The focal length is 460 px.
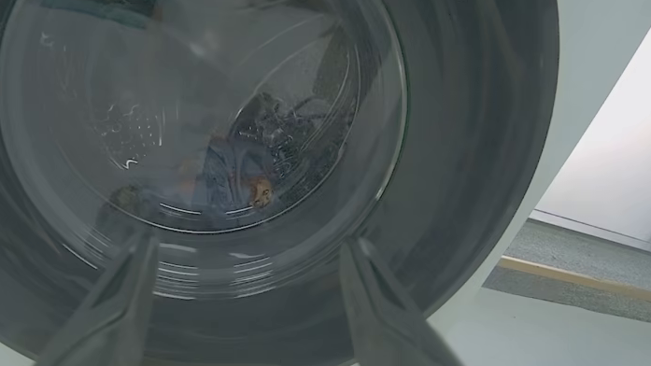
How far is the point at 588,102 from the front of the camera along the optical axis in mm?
392

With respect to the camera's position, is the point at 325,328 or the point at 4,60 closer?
the point at 4,60

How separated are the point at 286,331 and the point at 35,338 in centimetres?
21.4

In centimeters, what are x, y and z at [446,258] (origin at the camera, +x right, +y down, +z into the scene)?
(9.9, 6.3, 39.7)

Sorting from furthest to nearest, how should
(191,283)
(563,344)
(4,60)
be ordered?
(563,344)
(191,283)
(4,60)

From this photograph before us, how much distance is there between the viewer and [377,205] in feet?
1.342

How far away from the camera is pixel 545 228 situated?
1.712m

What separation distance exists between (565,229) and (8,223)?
6.040ft

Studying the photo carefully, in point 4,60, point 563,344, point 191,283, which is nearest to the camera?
point 4,60

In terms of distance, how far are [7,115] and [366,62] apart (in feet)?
0.898

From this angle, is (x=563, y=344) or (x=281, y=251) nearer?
(x=281, y=251)

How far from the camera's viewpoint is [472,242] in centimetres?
38.8

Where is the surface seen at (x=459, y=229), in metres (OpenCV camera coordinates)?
(0.106, 0.038, 0.388)

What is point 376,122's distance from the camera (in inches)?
15.41

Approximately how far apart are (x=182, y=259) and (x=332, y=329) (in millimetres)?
159

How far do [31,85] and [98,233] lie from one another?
0.450 feet

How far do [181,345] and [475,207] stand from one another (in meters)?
0.276

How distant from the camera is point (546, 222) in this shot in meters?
1.765

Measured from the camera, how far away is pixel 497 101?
0.343 meters

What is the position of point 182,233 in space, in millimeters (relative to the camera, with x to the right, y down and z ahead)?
(-145, 52, 451)

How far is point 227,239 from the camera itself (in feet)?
1.523

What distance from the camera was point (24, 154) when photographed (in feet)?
1.086

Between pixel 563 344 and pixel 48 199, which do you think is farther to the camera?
pixel 563 344
